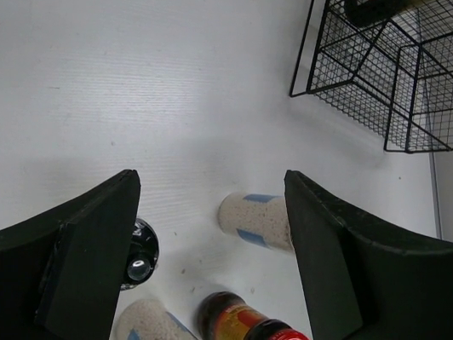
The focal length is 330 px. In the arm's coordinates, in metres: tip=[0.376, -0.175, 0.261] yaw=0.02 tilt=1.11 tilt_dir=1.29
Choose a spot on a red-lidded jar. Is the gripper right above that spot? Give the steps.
Red-lidded jar: at (225, 318)
Spot straight below the gripper: (103, 183)
Offset right in the image: about 0.125 m
Offset up in the image: about -0.149 m
Image right, in the arm's axes = (cos(yaw), sin(yaw)) = (cos(0.02), sin(0.02)) = (1.000, 0.020)
Image up, in the arm's axes = (-sin(yaw), cos(yaw)) = (-0.020, 1.000)
Move = offset right * image right + offset up * image up = 0.125 * (1.000, 0.020) + (-0.149) * (-0.020, 1.000) = (0.128, -0.146) m
Target = tip + move = (0.376, -0.175) + (0.128, -0.146) = (0.504, -0.321) m
Distance to move = sqrt(0.128^2 + (-0.146)^2) = 0.194 m
Lined up (within 0.02 m)? 0.194 >= 0.02, so no
